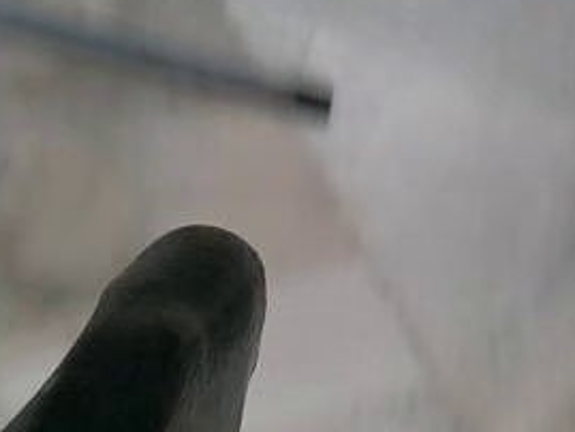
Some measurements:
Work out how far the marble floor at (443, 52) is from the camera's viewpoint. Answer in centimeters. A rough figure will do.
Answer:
In this image, the depth of the marble floor at (443, 52) is roughly 58 centimeters.
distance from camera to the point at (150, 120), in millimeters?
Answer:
From where the picture was taken, the point at (150, 120) is about 627 millimeters away.
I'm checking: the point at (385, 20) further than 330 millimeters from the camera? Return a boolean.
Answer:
True
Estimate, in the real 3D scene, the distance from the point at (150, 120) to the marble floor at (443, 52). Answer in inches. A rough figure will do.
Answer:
The distance of the point at (150, 120) from the marble floor at (443, 52) is about 8 inches.
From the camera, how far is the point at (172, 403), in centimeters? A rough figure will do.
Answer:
The distance from the camera to the point at (172, 403) is 7 centimeters.
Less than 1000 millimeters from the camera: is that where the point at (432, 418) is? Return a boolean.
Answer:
True
